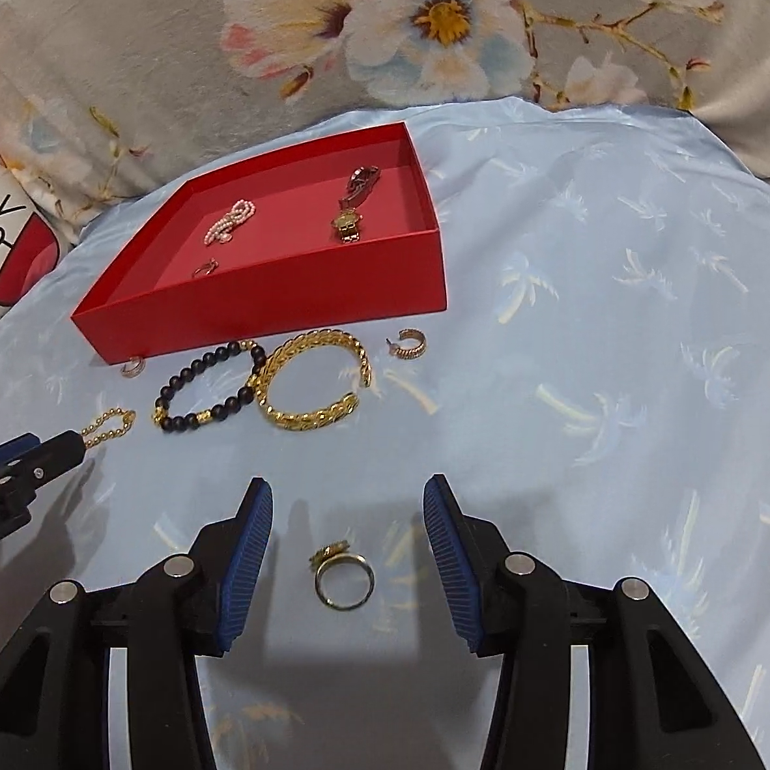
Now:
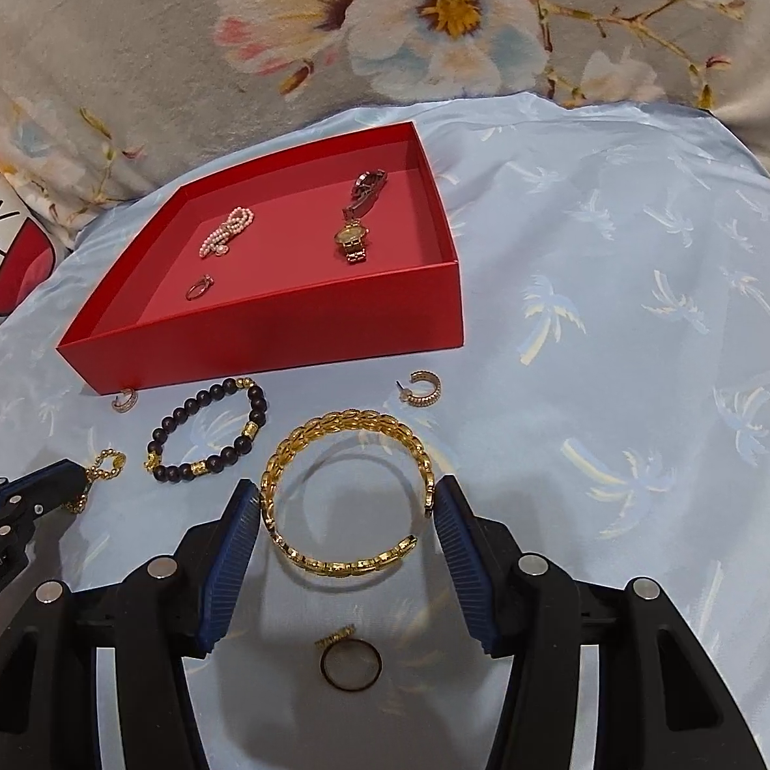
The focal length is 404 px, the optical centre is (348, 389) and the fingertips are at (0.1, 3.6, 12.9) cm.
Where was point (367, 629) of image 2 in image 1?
[359, 547]
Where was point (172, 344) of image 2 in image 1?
[180, 313]
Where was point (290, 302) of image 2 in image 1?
[291, 267]
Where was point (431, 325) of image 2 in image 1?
[417, 292]
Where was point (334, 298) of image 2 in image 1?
[330, 262]
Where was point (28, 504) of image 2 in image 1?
[28, 467]
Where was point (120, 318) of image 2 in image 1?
[129, 296]
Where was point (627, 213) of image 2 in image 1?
[601, 201]
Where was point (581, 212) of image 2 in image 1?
[556, 199]
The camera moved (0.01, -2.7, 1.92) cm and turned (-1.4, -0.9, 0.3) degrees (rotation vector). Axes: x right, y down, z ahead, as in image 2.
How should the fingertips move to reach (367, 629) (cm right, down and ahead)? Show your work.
In image 1: (359, 547)
Lens distortion: too large to triangulate
Estimated depth ≈ 11.8 cm
Right of the camera ≈ 0.7 cm
Down from the camera ≈ 8.0 cm
Offset = (right, down, depth) - fingertips = (0.7, 8.0, 11.8) - (0.1, 3.6, 12.9) = (0.6, 4.4, -1.1) cm
Between the fingers? no
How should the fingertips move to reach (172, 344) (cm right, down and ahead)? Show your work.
In image 1: (180, 313)
Lens distortion: too large to triangulate
Estimated depth ≈ 19.8 cm
Right of the camera ≈ -9.3 cm
Down from the camera ≈ -2.3 cm
Offset = (right, down, depth) - fingertips = (-9.3, -2.3, 19.8) - (0.1, 3.6, 12.9) = (-9.4, -5.9, 6.9) cm
Between the fingers? no
